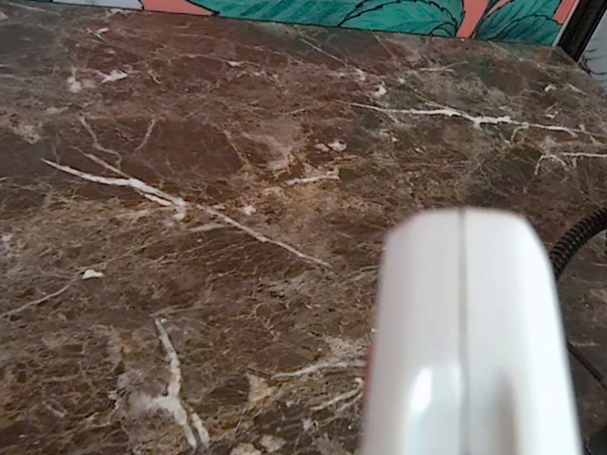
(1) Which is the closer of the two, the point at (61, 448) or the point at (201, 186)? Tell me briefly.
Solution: The point at (61, 448) is closest.
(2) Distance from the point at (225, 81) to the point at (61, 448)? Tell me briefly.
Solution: I'd say 0.299 meters.
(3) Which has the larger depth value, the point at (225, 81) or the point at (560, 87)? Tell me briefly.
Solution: The point at (560, 87), I'd say.
